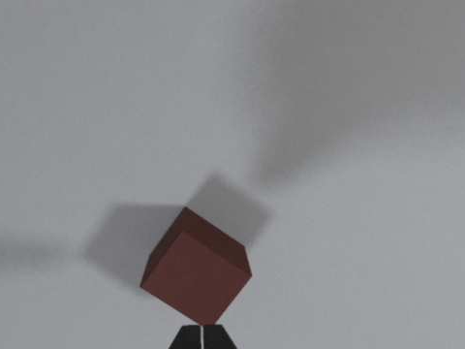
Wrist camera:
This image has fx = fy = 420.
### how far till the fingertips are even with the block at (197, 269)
1.3 in

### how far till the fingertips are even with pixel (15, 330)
2.7 in

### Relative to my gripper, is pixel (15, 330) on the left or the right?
left

